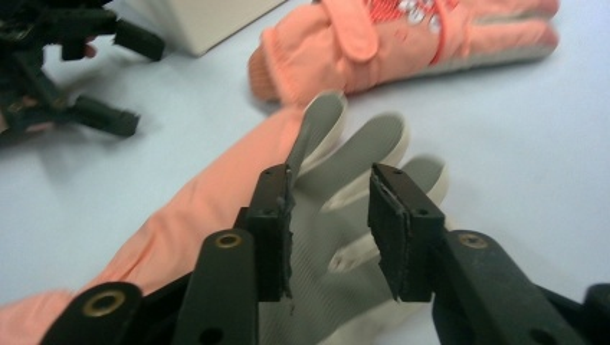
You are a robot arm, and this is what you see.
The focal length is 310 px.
1. Estimate how far from the lens point x=91, y=230 is. Roughly is fine.
20cm
2. Tell me the distance from the viewpoint to point x=299, y=249. Roughly is fine.
16cm
3. How far into the scene is point x=553, y=134, counting from the camera? Roughly is fine.
18cm
4. How far is it from point x=581, y=30 over to point x=41, y=315? Roughly is fine.
39cm
5. From where the camera stands, is point x=469, y=216 or point x=253, y=237 closer?
point x=253, y=237
